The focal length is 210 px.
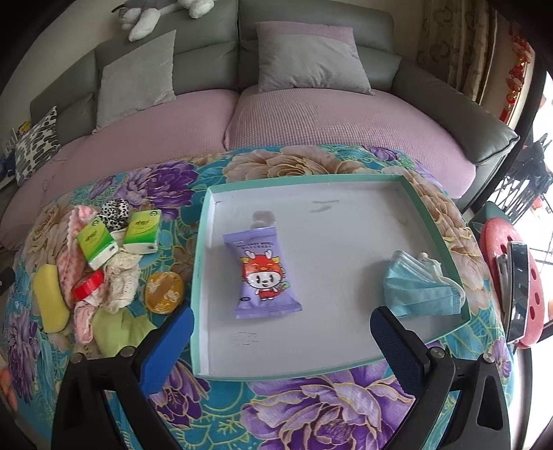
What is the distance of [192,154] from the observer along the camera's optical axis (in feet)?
1.323

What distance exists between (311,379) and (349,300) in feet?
0.295

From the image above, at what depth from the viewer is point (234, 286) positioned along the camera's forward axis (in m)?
0.222

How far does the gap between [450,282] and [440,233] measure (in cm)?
7.7

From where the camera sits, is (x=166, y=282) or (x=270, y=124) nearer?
(x=166, y=282)

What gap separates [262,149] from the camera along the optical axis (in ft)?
1.206

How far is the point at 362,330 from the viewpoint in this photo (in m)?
0.191

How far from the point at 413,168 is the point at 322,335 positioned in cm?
35.5

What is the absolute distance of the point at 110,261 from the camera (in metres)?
0.201

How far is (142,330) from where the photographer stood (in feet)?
0.598

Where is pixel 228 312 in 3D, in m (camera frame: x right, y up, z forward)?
(-0.053, -0.069, 0.207)

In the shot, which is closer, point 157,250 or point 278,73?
point 157,250

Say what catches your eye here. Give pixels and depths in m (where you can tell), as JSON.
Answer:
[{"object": "tray", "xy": [203, 221], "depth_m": 0.241}, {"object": "blue face mask", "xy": [420, 287], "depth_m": 0.178}, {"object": "round orange packet", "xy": [163, 293], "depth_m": 0.202}, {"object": "cream lace cloth", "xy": [121, 277]}, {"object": "spotted scrunchie", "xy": [114, 209], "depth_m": 0.245}, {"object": "sofa", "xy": [311, 117], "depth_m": 0.442}]

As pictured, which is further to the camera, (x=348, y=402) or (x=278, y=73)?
(x=278, y=73)

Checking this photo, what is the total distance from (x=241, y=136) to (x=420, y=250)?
0.422 m

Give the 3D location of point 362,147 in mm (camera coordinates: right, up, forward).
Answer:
(166, 196, 377)

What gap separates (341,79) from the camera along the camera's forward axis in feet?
1.768

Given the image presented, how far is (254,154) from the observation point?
1.163ft
